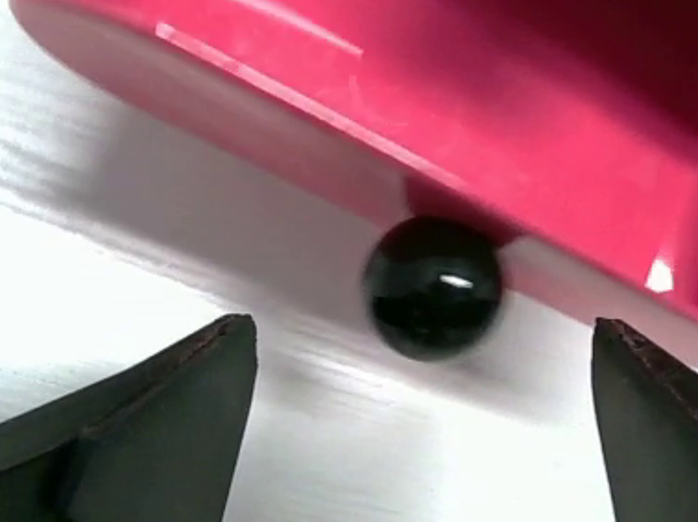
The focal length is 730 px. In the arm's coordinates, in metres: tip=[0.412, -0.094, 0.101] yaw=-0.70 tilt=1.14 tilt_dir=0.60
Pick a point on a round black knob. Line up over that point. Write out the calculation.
Round black knob: at (433, 272)
Going straight down, the gripper lands at: (419, 333)
Offset right in the image ≈ -0.002 m
Offset up in the image ≈ 0.012 m
Image right, in the arm's axes = (cos(yaw), sin(yaw)) = (cos(-0.70), sin(-0.70)) = (0.765, -0.644)
Image up, in the arm's axes = (-sin(yaw), cos(yaw)) = (0.644, 0.765)
Move = offset right * image right + offset up * image up = -0.002 * (0.765, -0.644) + 0.012 * (0.644, 0.765) = (0.006, 0.010) m
Target = tip + move = (0.412, -0.094) + (0.006, 0.010) = (0.418, -0.084) m
Distance to move = sqrt(0.006^2 + 0.010^2) = 0.012 m
Lined up already (within 0.02 m)? 0.012 < 0.02, so yes
